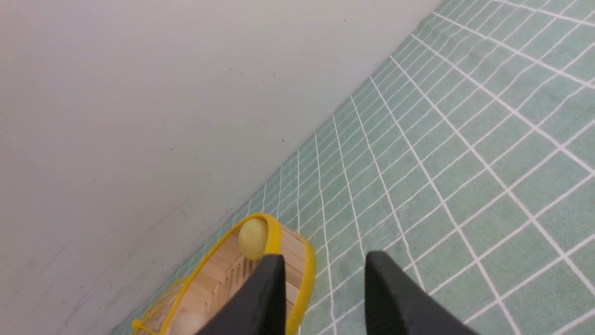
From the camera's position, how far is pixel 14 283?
0.931m

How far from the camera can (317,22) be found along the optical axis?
0.701m

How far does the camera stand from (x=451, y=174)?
0.399 metres

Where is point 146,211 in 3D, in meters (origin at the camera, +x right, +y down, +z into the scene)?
(-0.331, 0.074, 0.872)

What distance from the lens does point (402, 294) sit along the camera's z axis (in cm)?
9.0

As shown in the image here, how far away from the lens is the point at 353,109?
0.719m

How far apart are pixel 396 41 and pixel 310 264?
0.440 meters

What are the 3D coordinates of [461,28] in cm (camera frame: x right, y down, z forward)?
(21.0, -19.9, 57.5)

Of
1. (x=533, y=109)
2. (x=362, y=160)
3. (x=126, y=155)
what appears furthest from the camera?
(x=126, y=155)

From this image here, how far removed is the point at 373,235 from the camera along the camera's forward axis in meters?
0.437

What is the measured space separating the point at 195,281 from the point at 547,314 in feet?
1.568

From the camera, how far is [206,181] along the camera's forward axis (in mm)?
846

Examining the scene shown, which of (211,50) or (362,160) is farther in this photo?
(211,50)

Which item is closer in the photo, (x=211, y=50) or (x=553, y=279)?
(x=553, y=279)

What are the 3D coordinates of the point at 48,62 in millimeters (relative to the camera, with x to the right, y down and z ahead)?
(-420, -184, 688)

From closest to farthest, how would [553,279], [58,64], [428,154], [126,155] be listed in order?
[553,279] < [428,154] < [58,64] < [126,155]

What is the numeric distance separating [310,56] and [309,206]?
27.8 cm

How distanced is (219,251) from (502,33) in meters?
0.464

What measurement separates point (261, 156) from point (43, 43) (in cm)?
40.1

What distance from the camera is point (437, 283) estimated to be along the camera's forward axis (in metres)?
0.330

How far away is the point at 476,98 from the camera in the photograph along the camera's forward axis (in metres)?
0.445

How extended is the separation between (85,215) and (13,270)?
22.6 cm

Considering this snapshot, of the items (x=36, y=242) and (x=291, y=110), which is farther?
(x=36, y=242)
